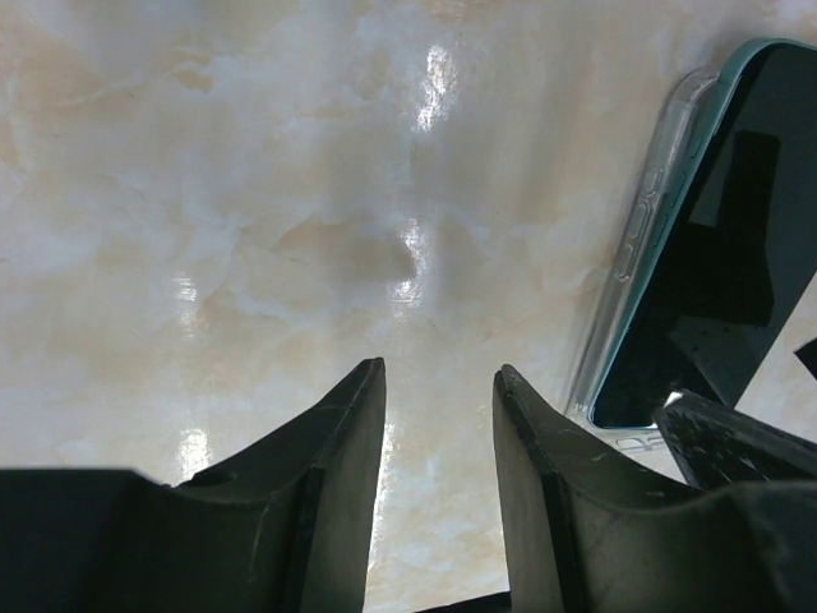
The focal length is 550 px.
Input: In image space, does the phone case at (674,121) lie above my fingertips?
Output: Yes.
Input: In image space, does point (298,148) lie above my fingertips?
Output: Yes.
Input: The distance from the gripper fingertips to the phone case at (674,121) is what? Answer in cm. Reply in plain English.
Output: Roughly 11.6 cm.
